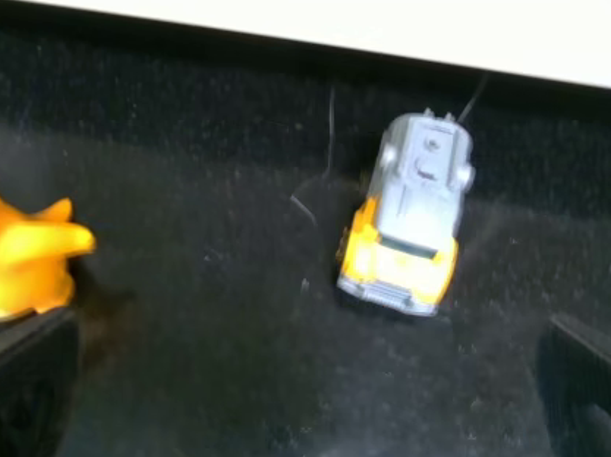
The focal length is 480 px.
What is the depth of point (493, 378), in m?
0.273
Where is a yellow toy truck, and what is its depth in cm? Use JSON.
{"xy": [400, 249], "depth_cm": 25.1}
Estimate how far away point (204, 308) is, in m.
0.286
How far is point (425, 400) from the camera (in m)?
0.266
